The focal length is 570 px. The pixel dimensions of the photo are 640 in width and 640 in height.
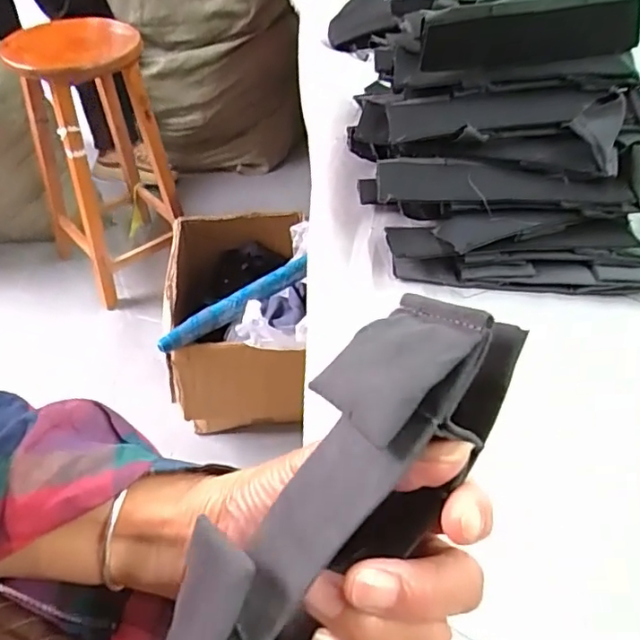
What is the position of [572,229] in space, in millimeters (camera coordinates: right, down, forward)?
(199, -71, 449)

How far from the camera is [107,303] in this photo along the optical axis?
145.4cm

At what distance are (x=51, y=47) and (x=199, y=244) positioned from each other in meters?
0.500

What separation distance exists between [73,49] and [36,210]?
0.622 meters

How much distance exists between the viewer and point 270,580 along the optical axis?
17.0 centimetres

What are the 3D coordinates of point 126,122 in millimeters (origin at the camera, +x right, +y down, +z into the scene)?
(-518, -530, 1501)

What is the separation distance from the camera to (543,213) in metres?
0.432

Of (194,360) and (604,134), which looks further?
(194,360)

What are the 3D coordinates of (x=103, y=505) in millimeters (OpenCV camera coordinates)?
(-89, 76, 234)

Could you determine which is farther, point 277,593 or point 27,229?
point 27,229

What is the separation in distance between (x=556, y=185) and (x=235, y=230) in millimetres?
975

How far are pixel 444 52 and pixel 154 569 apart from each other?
0.428 metres

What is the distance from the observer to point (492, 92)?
0.458 meters

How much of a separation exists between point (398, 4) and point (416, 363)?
1.827ft

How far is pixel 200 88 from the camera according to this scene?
1735mm

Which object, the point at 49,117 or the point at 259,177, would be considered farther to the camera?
the point at 259,177

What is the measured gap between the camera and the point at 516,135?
1.473 ft

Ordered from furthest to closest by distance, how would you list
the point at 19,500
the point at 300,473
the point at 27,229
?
1. the point at 27,229
2. the point at 19,500
3. the point at 300,473

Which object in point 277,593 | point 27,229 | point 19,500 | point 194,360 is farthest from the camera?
point 27,229

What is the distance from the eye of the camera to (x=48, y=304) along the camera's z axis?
1489 millimetres

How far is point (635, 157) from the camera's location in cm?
42.2

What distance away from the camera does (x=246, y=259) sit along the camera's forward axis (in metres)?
1.370

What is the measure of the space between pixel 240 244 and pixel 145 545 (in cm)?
115.9
